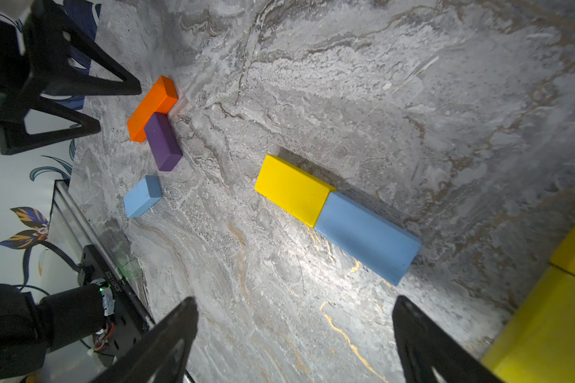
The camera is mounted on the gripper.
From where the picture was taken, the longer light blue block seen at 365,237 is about five inches away.
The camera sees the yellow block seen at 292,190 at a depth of six inches.
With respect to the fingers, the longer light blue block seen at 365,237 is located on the right.
